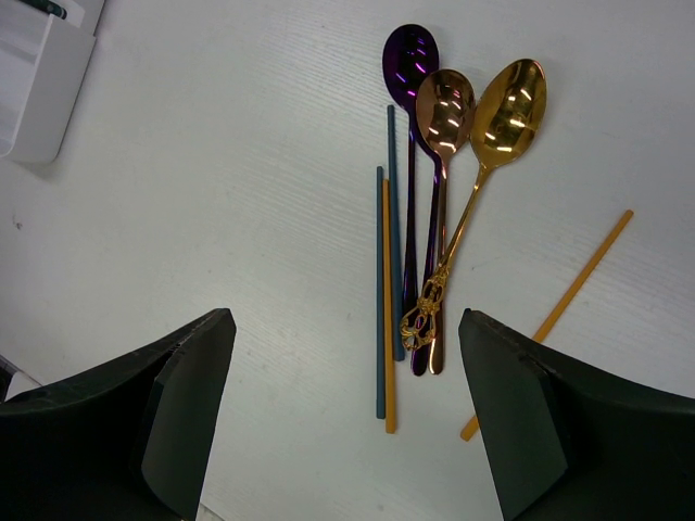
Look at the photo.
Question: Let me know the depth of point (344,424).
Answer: 32.7 cm from the camera.

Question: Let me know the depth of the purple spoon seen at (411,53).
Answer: 28.3 cm from the camera.

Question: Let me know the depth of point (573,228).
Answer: 27.5 cm from the camera.

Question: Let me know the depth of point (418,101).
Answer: 28.3 cm from the camera.

